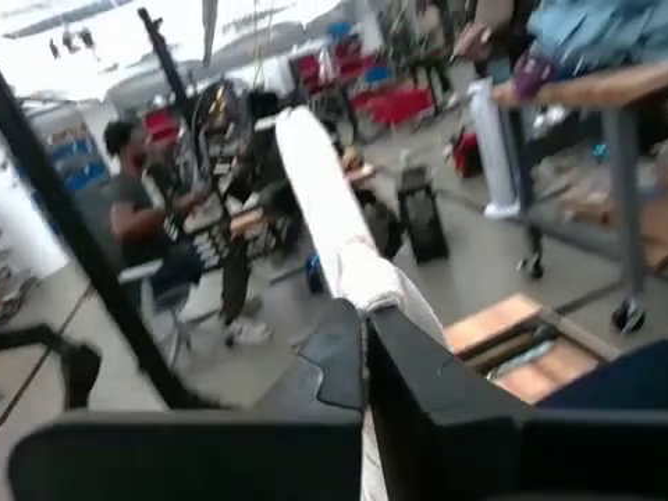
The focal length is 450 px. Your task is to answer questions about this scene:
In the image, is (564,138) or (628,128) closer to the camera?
(628,128)

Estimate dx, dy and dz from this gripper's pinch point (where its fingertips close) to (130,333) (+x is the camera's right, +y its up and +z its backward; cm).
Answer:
(-33.1, -11.4, -59.4)

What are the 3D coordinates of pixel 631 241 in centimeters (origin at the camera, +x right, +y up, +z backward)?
(110.3, 3.4, -170.4)

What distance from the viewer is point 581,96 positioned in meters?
1.59

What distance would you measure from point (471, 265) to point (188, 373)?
1.80 metres

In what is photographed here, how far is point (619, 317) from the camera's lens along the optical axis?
74.86 inches

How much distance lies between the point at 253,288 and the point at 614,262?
2318mm

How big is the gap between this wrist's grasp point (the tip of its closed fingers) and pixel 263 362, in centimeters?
249.1

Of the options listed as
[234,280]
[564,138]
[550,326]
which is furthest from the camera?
[234,280]

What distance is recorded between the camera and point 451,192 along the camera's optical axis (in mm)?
3850

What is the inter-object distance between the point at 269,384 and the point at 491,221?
6.173ft

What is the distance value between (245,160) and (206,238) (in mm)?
1822

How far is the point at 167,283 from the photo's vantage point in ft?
8.47

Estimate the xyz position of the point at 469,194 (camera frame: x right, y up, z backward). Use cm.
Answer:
(110.7, 46.2, -372.8)

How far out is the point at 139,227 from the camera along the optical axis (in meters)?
2.45

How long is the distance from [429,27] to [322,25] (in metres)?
1.34

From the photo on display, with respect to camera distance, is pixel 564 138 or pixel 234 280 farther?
pixel 234 280

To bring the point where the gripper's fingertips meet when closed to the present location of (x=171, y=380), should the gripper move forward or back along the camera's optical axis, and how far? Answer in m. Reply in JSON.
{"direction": "forward", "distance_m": 0.639}

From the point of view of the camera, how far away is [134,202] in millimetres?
2485

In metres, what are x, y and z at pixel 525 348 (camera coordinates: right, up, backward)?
(0.394, -0.202, -0.942)

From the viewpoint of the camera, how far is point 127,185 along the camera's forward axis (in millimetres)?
2501

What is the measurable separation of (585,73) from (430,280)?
1.39 m

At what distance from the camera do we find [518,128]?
2.05 meters

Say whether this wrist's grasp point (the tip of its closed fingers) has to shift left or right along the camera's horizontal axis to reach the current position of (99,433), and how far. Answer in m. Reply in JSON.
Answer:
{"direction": "left", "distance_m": 0.024}

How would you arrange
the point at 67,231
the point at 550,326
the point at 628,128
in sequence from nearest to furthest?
the point at 67,231, the point at 550,326, the point at 628,128

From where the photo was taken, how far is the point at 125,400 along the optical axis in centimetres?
255.7
